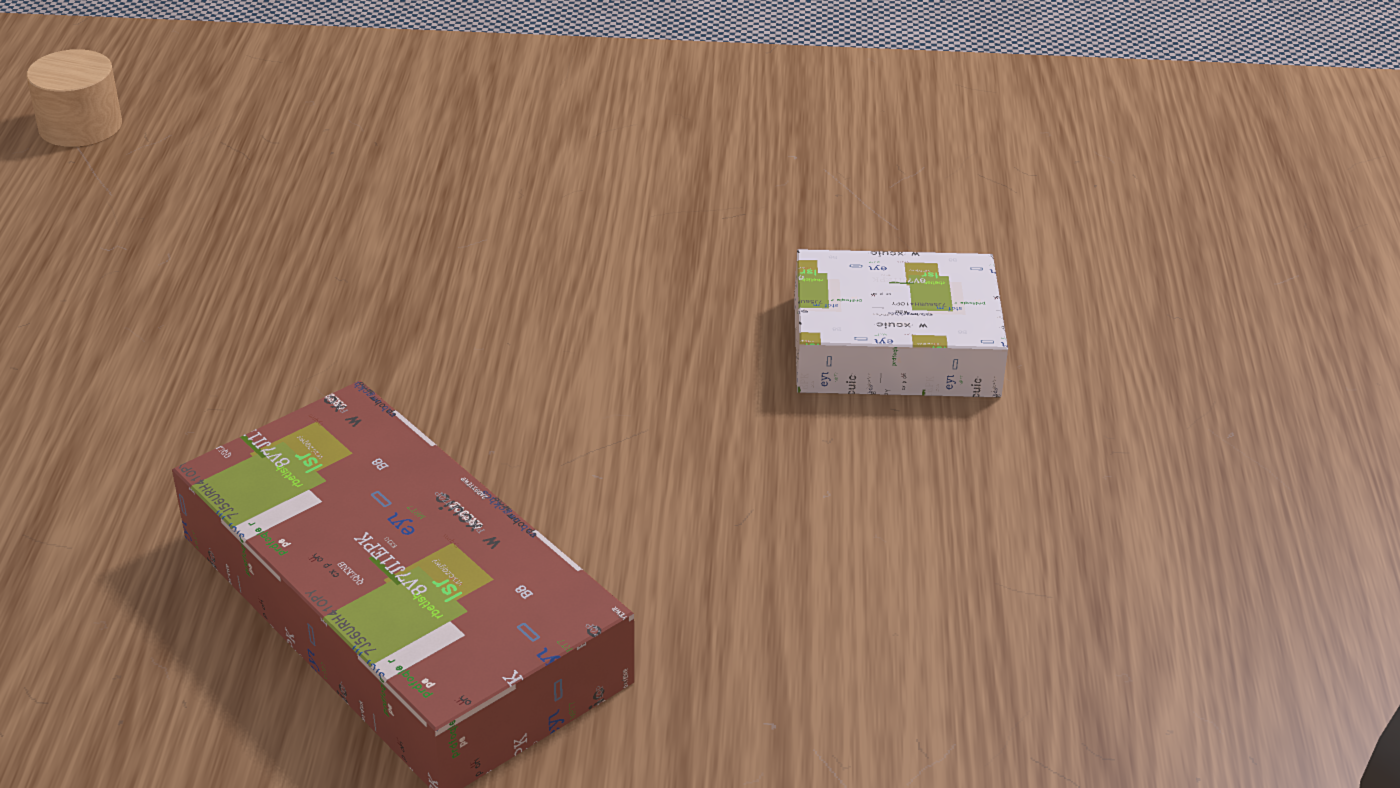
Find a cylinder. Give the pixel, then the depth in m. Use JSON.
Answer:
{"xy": [74, 98], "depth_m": 1.027}

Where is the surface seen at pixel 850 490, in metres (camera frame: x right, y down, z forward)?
(0.062, 0.040, 0.845)

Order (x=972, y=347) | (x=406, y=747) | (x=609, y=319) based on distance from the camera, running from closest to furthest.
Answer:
1. (x=406, y=747)
2. (x=972, y=347)
3. (x=609, y=319)

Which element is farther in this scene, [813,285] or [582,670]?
[813,285]

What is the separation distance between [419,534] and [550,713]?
0.287 ft

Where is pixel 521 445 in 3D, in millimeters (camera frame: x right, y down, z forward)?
(-76, 22, 865)

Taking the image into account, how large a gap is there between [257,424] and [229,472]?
8.4cm

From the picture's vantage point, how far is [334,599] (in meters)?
0.738

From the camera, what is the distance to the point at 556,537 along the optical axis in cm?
82.0

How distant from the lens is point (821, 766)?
729mm

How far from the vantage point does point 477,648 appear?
720 mm

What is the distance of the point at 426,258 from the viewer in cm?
97.1

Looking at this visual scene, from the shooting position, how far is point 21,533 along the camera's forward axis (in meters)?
0.818

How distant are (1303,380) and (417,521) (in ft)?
1.323

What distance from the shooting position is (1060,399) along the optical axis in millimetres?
894

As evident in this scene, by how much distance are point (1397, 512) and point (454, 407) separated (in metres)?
0.399

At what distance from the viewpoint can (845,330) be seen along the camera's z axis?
2.903ft

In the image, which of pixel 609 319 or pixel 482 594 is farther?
pixel 609 319
